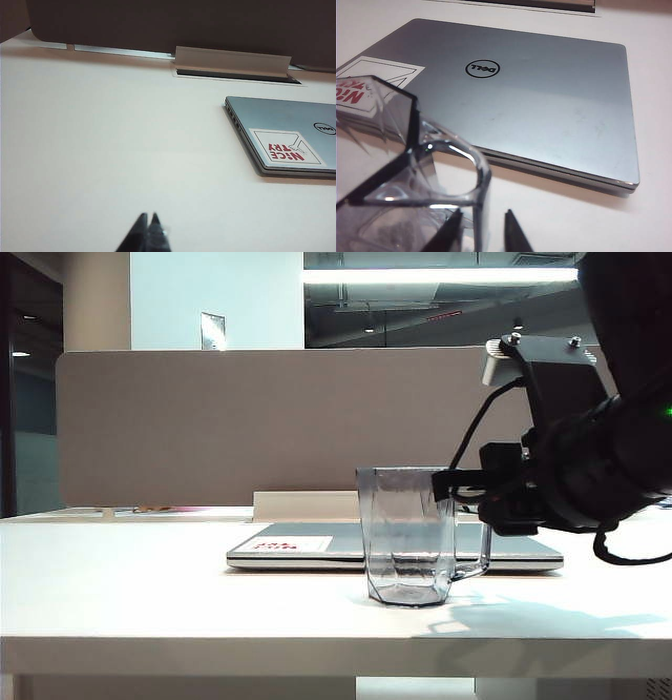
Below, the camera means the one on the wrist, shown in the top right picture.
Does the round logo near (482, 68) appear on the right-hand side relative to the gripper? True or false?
false
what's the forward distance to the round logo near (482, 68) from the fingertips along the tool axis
approximately 0.208 metres
